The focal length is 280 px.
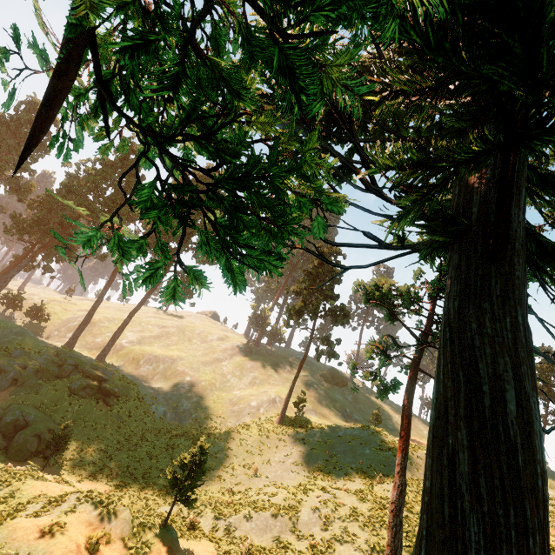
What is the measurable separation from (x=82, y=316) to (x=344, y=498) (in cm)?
5102

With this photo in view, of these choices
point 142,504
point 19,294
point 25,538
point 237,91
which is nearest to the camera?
point 237,91

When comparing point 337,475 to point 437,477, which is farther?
point 337,475

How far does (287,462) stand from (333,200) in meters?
28.1

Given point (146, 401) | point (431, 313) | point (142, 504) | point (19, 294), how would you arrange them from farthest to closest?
point (19, 294) → point (146, 401) → point (142, 504) → point (431, 313)

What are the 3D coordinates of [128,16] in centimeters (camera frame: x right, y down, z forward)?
(-55, -96, 103)

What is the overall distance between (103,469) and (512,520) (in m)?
29.2

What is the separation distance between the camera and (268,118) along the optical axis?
1684 millimetres

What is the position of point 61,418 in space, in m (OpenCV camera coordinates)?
(-19.94, 13.06, 25.68)

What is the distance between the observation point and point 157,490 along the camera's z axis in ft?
69.2

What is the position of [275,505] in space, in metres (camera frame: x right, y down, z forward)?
(-0.13, 14.03, 17.09)

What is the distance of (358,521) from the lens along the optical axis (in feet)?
53.6

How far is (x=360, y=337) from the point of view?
73.7m

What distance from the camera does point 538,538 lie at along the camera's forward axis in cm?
330

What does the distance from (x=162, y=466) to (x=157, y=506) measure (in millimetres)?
5958

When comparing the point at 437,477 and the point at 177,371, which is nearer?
the point at 437,477

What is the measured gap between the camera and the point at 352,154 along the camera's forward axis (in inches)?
451

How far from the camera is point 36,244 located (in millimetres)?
40475

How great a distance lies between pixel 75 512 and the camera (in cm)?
1093

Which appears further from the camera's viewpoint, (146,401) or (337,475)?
(146,401)

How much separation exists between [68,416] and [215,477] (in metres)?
15.3

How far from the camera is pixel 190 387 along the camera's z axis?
3865cm

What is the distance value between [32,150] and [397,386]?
18083 mm
